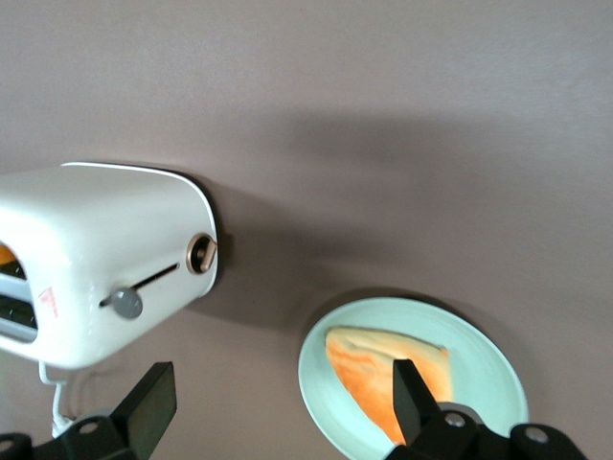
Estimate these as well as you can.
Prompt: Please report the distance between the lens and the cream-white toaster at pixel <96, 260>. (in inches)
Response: 9.8

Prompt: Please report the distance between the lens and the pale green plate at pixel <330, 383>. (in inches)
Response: 14.9

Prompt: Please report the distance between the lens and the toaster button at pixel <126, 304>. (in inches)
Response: 9.6

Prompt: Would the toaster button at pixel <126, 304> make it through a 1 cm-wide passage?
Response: no

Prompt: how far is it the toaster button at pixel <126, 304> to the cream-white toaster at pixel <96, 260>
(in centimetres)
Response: 3.8

